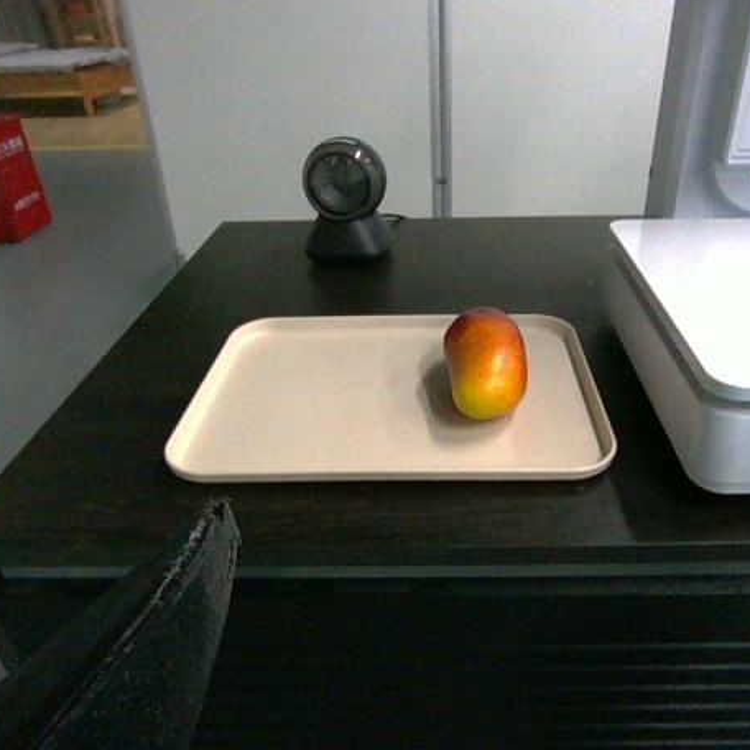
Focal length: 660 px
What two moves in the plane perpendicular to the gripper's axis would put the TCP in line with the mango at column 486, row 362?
Right by 2.3 cm, down by 16.1 cm.
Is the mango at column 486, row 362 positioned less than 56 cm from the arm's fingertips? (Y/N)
Y.
